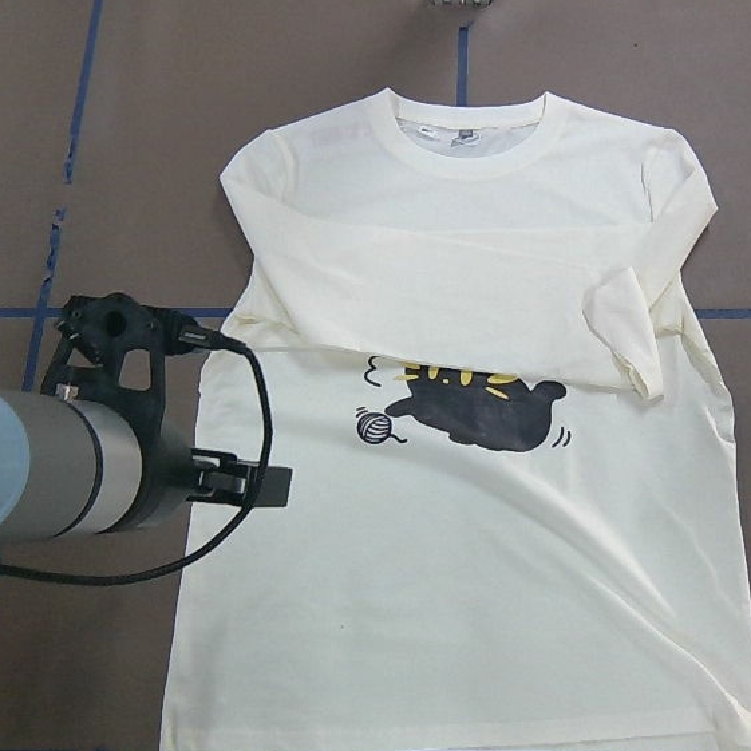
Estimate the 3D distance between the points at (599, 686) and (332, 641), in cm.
22.6
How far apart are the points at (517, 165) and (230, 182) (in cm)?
28.7
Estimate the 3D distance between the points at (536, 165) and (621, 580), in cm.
43.5
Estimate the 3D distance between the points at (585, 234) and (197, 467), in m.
0.493
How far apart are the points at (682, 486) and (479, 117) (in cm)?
44.1
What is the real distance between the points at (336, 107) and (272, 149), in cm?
8.3
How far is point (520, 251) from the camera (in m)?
0.920
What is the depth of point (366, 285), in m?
0.899
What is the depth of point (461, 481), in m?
0.834
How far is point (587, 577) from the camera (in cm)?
79.9
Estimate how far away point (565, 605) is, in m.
0.798
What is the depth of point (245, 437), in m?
0.852
